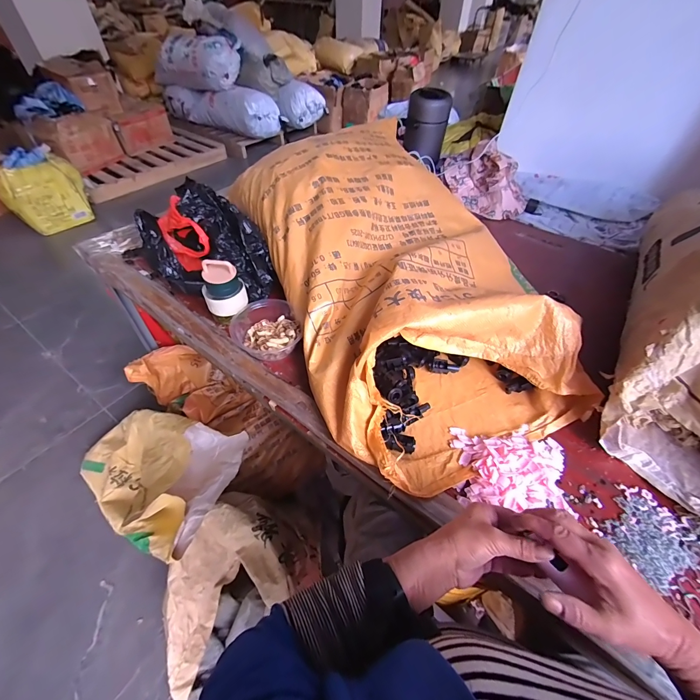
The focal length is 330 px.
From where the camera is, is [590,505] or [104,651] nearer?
[590,505]

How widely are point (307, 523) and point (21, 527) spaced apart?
34.60 inches

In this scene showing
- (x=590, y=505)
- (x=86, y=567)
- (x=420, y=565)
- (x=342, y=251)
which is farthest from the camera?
(x=86, y=567)

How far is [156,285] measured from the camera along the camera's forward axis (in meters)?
0.719

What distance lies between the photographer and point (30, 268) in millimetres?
1836

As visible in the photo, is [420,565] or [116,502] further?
[116,502]

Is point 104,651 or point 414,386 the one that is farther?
point 104,651

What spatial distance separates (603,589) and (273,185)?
31.75 inches

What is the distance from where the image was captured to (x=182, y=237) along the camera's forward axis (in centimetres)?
69.0

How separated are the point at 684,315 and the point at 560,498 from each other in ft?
0.997

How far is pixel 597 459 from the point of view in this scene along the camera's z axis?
505 mm

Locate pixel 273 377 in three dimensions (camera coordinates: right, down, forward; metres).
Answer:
(-0.134, 0.048, 0.567)

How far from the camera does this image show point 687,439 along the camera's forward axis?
51.8 centimetres

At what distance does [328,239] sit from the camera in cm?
62.0

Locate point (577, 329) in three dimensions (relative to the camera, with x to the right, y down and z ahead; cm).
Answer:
(37.4, -3.3, 53.3)

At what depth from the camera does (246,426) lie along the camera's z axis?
0.950 meters

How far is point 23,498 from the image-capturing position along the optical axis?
1028mm

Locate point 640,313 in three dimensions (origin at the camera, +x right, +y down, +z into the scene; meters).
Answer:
(0.496, -0.062, 0.555)

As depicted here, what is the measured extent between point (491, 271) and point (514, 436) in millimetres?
348

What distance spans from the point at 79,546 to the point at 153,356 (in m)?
0.582

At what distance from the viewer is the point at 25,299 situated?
1632 millimetres

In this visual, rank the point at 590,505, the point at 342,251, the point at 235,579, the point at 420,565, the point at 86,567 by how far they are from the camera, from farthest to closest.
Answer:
1. the point at 86,567
2. the point at 235,579
3. the point at 342,251
4. the point at 590,505
5. the point at 420,565

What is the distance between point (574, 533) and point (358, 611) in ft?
0.682
